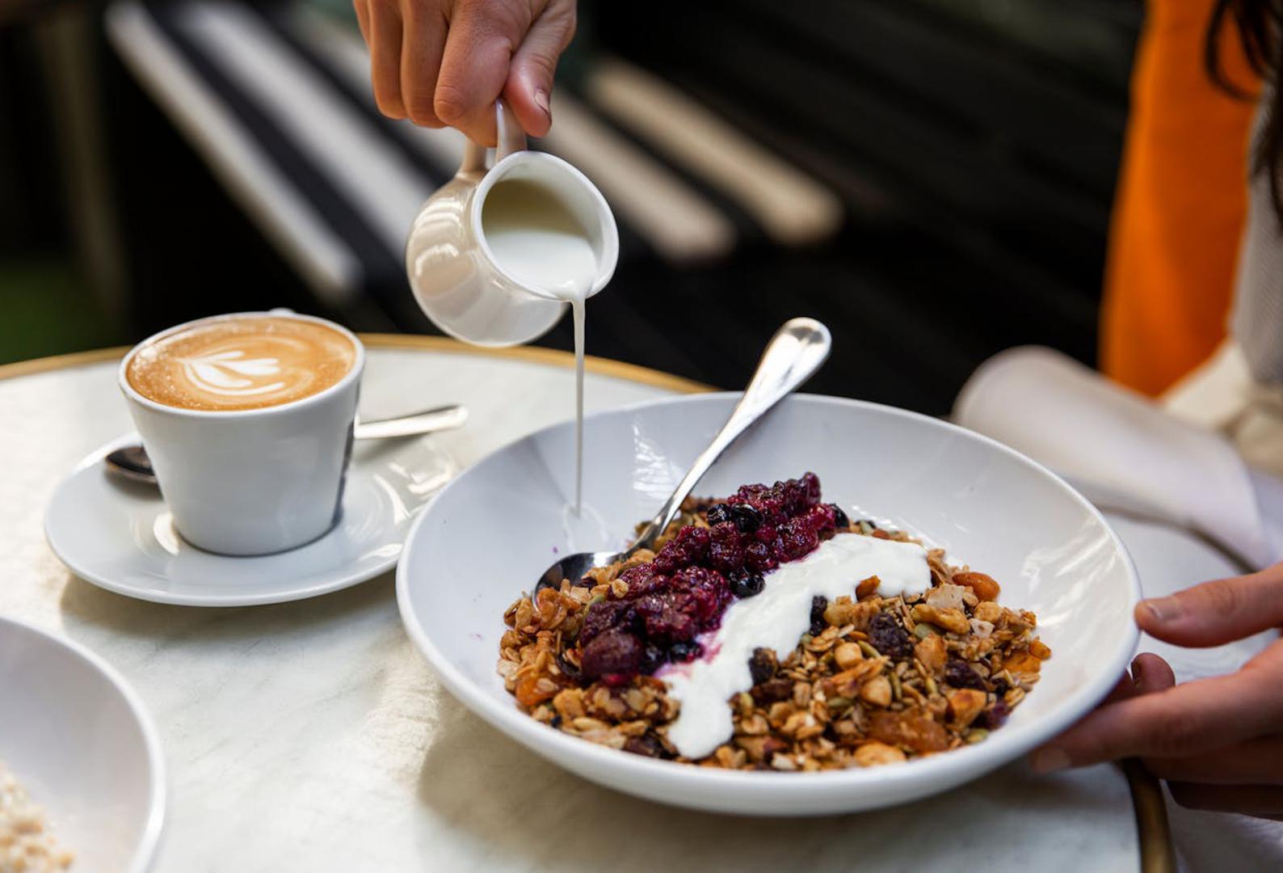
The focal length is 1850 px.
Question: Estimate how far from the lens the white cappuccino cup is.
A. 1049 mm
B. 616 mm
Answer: B. 616 mm

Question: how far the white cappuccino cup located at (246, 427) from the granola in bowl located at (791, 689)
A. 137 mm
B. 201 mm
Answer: B. 201 mm

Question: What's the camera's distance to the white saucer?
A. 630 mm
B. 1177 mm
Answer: A. 630 mm

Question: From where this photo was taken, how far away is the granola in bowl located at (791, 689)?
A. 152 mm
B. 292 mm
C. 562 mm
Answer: C. 562 mm

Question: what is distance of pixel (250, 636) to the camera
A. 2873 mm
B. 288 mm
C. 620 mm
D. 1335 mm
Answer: C. 620 mm

